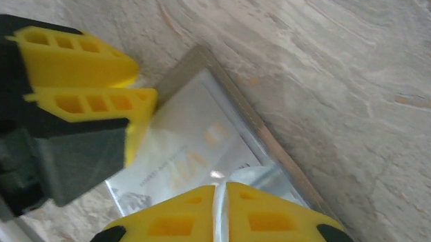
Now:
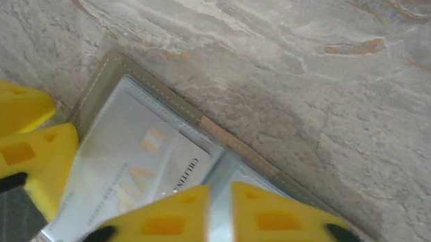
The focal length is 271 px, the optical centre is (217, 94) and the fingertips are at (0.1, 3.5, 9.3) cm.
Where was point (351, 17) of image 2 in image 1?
[430, 70]
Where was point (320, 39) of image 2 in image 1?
[392, 87]
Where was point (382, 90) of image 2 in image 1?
out of view
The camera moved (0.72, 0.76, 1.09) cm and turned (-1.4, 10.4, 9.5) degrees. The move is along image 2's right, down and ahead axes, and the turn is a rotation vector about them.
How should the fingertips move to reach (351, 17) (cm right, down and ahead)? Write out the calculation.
In image 1: (430, 70)
Lens distortion: small
Corrected for the turn = (430, 70) rotated by (1.4, -10.4, -9.5) degrees = (354, 39)
Disparity in y = 39 − 17 = 22 px
Pixels from centre = 39 − 94 = -55 px
Depth = (focal length × move down − pixels from centre × move ahead) ÷ disparity = (271 × 0.76 − (-55) × 1.09) ÷ 22 = (205.96 − (-59.95)) ÷ 22 = 265.91 ÷ 22 = 12.1 cm
Right of the camera = (x − centre x) × depth ÷ focal length = (351 − 217) × 12.1 ÷ 271 = 6.0 cm
Down from the camera = (y − centre y) × depth ÷ focal length = (17 − 94) × 12.1 ÷ 271 = -3.4 cm
Offset = (right, down, depth) − fingertips = (6.0, -3.4, 12.1) − (0.1, 3.5, 9.3) = (5.9, -6.9, 2.8) cm
Is that point where the fingertips would close? no
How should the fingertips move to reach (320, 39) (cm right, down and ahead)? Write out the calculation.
In image 1: (392, 87)
Lens distortion: small
Corrected for the turn = (392, 87) rotated by (1.4, -10.4, -9.5) degrees = (326, 59)
Disparity in y = 59 − 39 = 20 px
Pixels from centre = 59 − 94 = -35 px
Depth = (focal length × move down − pixels from centre × move ahead) ÷ disparity = (271 × 0.76 − (-35) × 1.09) ÷ 20 = (205.96 − (-38.15)) ÷ 20 = 244.11 ÷ 20 = 12.2 cm
Right of the camera = (x − centre x) × depth ÷ focal length = (320 − 217) × 12.2 ÷ 271 = 4.6 cm
Down from the camera = (y − centre y) × depth ÷ focal length = (39 − 94) × 12.2 ÷ 271 = -2.5 cm
Offset = (right, down, depth) − fingertips = (4.6, -2.5, 12.2) − (0.1, 3.5, 9.3) = (4.5, -6.0, 2.9) cm
Is that point where the fingertips would close? no
